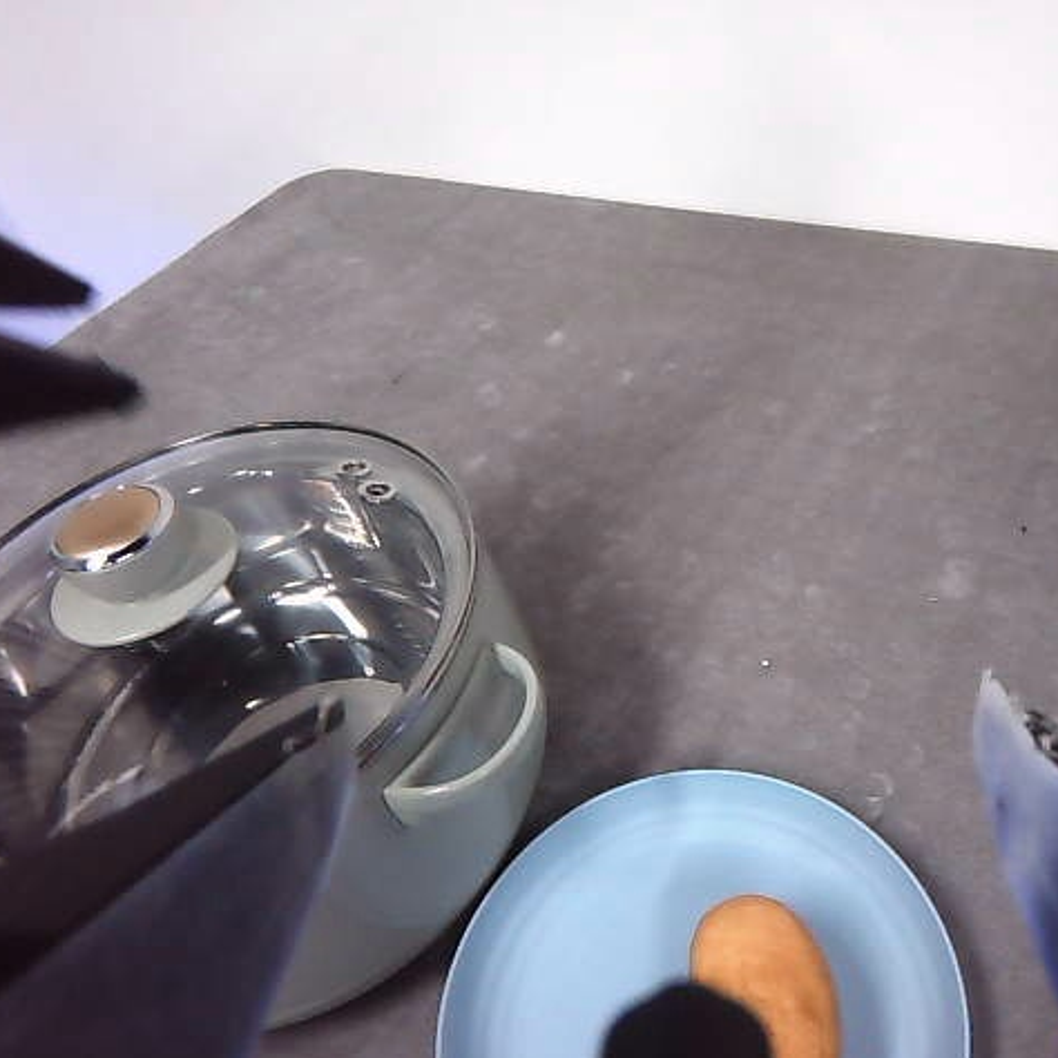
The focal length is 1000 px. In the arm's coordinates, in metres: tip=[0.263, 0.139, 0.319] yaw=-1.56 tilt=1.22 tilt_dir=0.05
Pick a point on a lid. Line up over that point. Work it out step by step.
Lid: pixel (99, 704)
Going straight down, the gripper lands: below the image
Offset right in the image ≈ -0.281 m
Offset up in the image ≈ 0.208 m
Image right, in the arm's axes = (cos(yaw), sin(yaw)) = (cos(-1.56), sin(-1.56)) = (0.011, -1.000)
Image up, in the arm's axes = (-sin(yaw), cos(yaw)) = (1.000, 0.011)
Move = offset right · image right + offset up · image up = -0.281 · (0.011, -1.000) + 0.208 · (1.000, 0.011) = (0.205, 0.283) m
Goal = tip + move = (0.263, 0.139) + (0.205, 0.283) = (0.468, 0.422) m
Distance to move = √(0.205² + 0.283²) = 0.349 m
Lined up to begin with (within 0.02 m)? 0.349 ≥ 0.02, so no
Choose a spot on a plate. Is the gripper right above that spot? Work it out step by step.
Plate: pixel (585, 925)
Going straight down, the gripper lands: below the image
Offset right in the image ≈ -0.065 m
Offset up in the image ≈ 0.129 m
Image right, in the arm's axes = (cos(yaw), sin(yaw)) = (cos(-1.56), sin(-1.56)) = (0.011, -1.000)
Image up, in the arm's axes = (-sin(yaw), cos(yaw)) = (1.000, 0.011)
Move = offset right · image right + offset up · image up = -0.065 · (0.011, -1.000) + 0.129 · (1.000, 0.011) = (0.128, 0.066) m
Goal = tip + move = (0.263, 0.139) + (0.128, 0.066) = (0.391, 0.205) m
Distance to move = √(0.128² + 0.066²) = 0.144 m
Lined up (within 0.02 m)? 0.144 ≥ 0.02, so no
